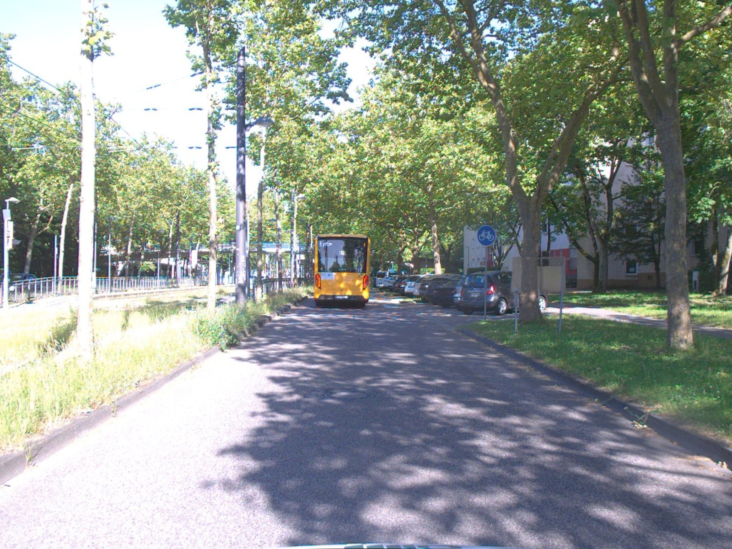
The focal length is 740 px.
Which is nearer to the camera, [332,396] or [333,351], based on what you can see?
[332,396]

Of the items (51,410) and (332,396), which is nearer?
(51,410)

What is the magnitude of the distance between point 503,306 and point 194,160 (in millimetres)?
43772

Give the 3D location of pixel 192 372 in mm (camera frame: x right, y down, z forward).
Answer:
(-2607, 1397, 11082)

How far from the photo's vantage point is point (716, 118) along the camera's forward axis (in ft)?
57.7

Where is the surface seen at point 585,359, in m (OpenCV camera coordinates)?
(3.31, 1.22, 11.16)

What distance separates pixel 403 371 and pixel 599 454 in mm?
5318

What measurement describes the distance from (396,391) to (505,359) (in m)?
4.12

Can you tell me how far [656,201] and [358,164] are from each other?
18812mm

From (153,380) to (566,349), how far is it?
22.0 feet

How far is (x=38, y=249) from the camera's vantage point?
78.3 metres

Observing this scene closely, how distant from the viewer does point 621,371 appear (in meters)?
9.49

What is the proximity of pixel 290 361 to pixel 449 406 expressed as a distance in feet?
15.7

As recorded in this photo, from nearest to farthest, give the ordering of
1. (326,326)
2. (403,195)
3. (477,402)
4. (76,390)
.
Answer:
(76,390), (477,402), (326,326), (403,195)

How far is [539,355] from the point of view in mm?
12395

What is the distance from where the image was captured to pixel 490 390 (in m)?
9.59

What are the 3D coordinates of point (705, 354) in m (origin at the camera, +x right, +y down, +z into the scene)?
(5.49, 1.23, 11.95)

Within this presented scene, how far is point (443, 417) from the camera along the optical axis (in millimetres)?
7846

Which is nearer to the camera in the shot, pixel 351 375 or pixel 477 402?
pixel 477 402

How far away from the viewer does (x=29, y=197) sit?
59.4 meters

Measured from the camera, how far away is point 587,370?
33.7 ft

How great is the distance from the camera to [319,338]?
16.9m

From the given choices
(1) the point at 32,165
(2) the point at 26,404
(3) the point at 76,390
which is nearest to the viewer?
(2) the point at 26,404
